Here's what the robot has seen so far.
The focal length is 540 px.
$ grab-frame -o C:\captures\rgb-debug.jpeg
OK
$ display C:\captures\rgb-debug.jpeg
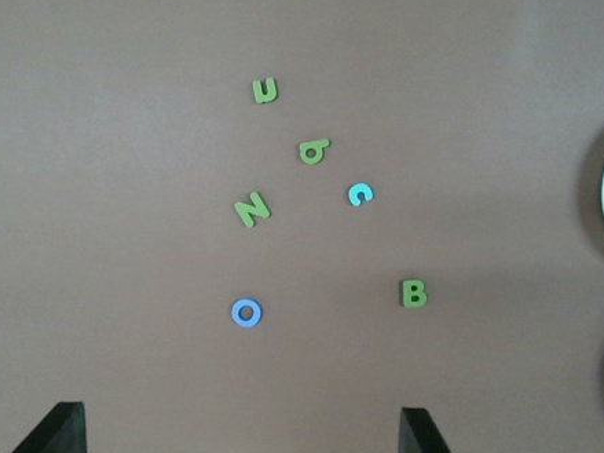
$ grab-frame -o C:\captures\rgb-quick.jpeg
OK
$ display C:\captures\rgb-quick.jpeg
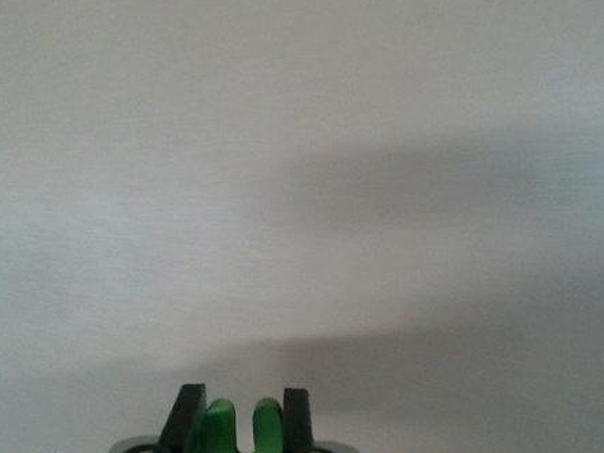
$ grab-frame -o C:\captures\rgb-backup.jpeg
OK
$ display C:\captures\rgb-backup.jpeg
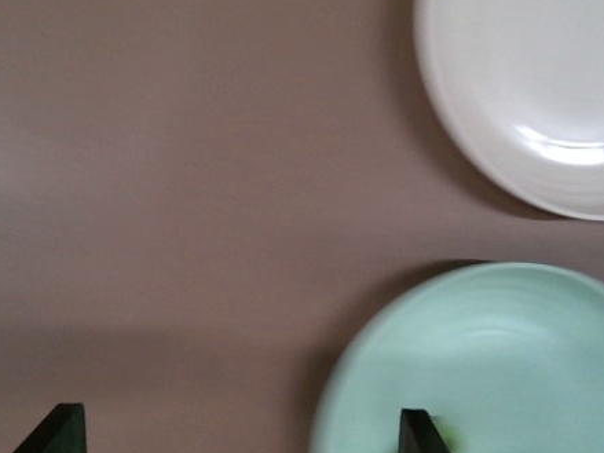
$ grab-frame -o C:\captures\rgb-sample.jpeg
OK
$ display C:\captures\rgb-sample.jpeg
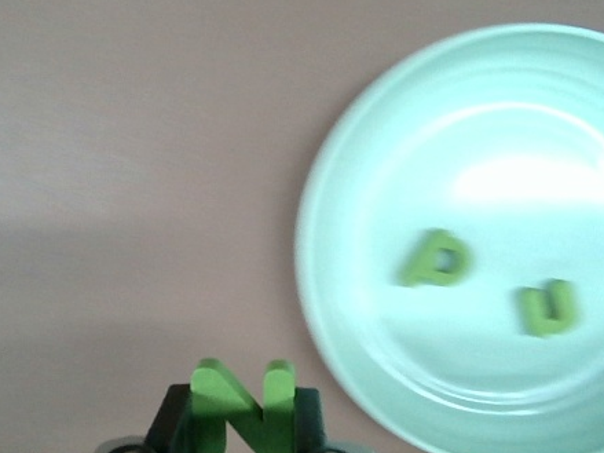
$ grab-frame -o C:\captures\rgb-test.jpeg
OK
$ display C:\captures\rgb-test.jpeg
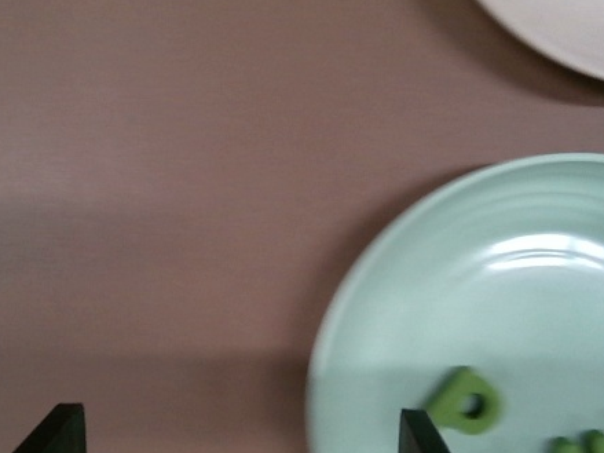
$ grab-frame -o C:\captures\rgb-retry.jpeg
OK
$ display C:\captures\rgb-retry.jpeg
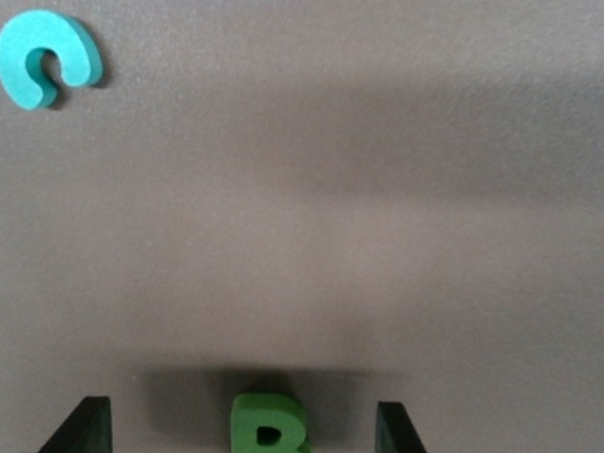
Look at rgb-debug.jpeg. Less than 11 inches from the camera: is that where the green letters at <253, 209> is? No
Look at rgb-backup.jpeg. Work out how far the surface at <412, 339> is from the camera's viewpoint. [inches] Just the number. 11.1
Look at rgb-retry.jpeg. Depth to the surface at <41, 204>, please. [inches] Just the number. 5.8
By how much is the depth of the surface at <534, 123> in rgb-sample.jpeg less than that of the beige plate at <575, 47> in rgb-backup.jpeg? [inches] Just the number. 1.8
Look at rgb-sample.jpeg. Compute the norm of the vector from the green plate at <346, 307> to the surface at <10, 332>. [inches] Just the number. 6.8
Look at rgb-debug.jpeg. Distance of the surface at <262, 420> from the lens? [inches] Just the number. 24.3
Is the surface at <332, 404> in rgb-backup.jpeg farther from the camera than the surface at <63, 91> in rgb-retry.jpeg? Yes
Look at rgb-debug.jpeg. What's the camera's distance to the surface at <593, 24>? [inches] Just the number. 22.5
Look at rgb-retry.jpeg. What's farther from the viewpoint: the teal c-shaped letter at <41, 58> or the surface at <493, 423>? surface at <493, 423>
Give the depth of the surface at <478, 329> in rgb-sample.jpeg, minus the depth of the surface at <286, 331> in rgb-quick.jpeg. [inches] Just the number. 2.5
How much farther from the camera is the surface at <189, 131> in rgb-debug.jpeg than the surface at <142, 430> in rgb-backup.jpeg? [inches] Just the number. 12.2
